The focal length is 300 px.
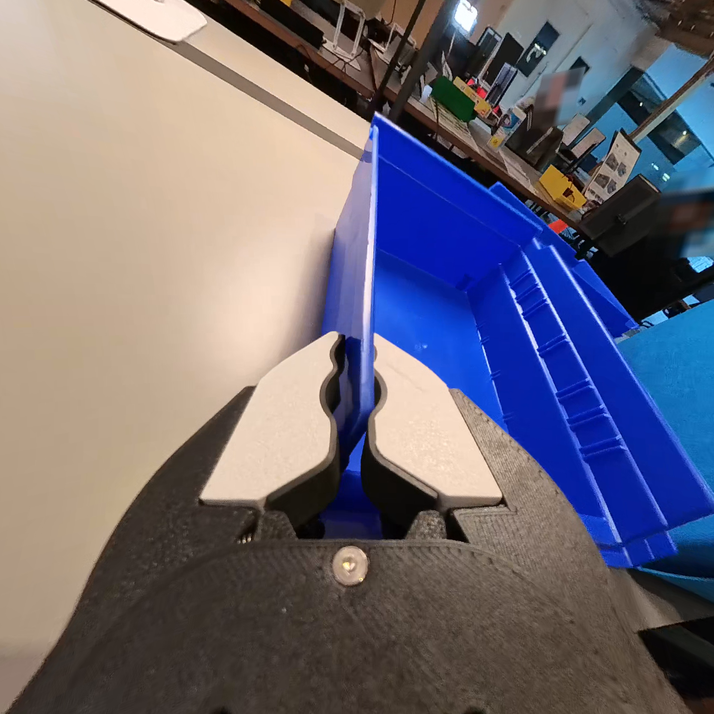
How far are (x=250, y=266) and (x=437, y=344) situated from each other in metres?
0.180

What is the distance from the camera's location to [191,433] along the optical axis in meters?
0.155

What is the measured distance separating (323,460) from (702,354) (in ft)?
2.232

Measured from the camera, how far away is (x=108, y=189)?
0.682ft

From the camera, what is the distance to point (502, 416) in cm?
27.9

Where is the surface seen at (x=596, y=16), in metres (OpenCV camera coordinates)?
(3.907, -5.552, 4.924)

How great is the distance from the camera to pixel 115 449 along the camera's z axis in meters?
0.137

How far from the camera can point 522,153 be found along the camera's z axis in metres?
2.374

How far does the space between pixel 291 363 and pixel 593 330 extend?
253mm

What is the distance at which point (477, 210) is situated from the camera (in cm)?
30.9

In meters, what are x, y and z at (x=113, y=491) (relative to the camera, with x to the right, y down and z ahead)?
(-0.104, 0.057, 0.129)

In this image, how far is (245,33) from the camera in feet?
4.114

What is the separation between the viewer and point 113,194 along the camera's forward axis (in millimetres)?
208

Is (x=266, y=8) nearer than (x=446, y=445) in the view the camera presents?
No

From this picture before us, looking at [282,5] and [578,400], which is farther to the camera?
[282,5]

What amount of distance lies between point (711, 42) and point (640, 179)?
265.82 inches
